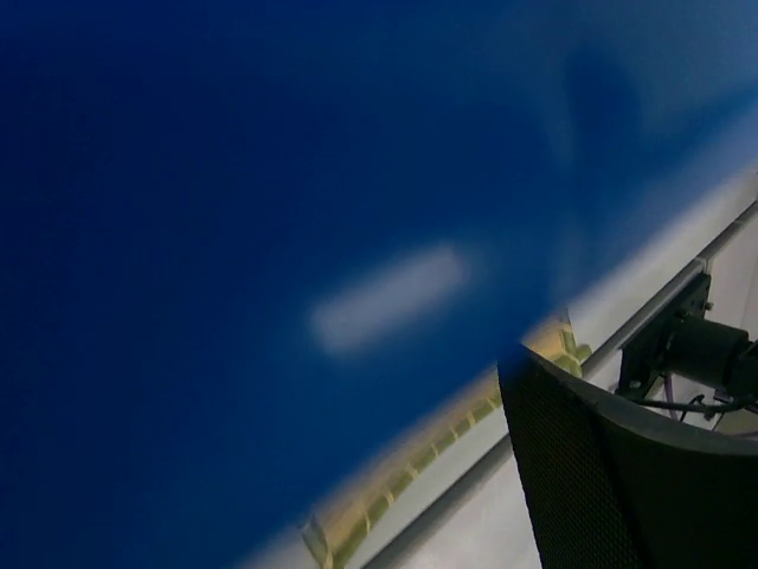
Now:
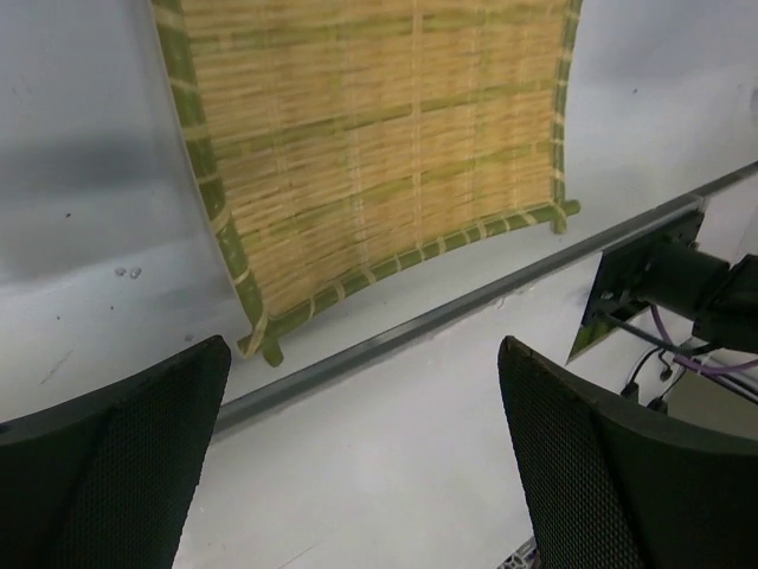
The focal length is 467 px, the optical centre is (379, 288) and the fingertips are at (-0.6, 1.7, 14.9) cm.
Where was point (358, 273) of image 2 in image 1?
[402, 473]
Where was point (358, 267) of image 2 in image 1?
[401, 469]
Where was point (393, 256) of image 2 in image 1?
[430, 446]
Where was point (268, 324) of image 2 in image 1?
[333, 559]
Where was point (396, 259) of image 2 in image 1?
[433, 446]
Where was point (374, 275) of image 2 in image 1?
[416, 469]
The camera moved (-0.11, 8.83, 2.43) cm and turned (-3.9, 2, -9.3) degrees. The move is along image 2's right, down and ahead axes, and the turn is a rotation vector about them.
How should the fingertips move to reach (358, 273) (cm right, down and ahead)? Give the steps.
Match in image 1: (402, 473)
Lens distortion: small
With the camera's turn undone = (402, 473) rotated by (3.9, -2, 9.3) degrees = (358, 437)
Parallax in y = 437 - 273 = 164 px
Pixels from centre = 437 - 288 = 149 px
Depth = (focal length · move down - pixels from centre · move ahead) / parallax = (467 · 8.83 - 149 · 2.43) / 164 = (4123.61 - 362.07) / 164 = 3761.54 / 164 = 22.9 cm
Right of the camera = (x - centre x) · depth / focal length = (358 - 379) · 22.9 / 467 = -1.0 cm
Down from the camera = (y - centre y) · depth / focal length = (273 - 288) · 22.9 / 467 = -0.7 cm
Offset = (right, down, depth) - fingertips = (-1.0, -0.7, 22.9) - (-0.6, 1.7, 14.9) = (-0.4, -2.4, 8.0) cm
Between the fingers? no
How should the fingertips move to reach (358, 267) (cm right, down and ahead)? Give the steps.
Match in image 1: (401, 469)
Lens distortion: small
With the camera's turn undone = (401, 469) rotated by (3.9, -2, 9.3) degrees = (358, 433)
Parallax in y = 433 - 267 = 166 px
Pixels from centre = 433 - 288 = 145 px
Depth = (focal length · move down - pixels from centre · move ahead) / parallax = (467 · 8.83 - 145 · 2.43) / 166 = (4123.61 - 352.35) / 166 = 3771.26 / 166 = 22.7 cm
Right of the camera = (x - centre x) · depth / focal length = (358 - 379) · 22.7 / 467 = -1.0 cm
Down from the camera = (y - centre y) · depth / focal length = (267 - 288) · 22.7 / 467 = -1.0 cm
Offset = (right, down, depth) - fingertips = (-1.0, -1.0, 22.7) - (-0.6, 1.7, 14.9) = (-0.4, -2.7, 7.8) cm
Between the fingers? no
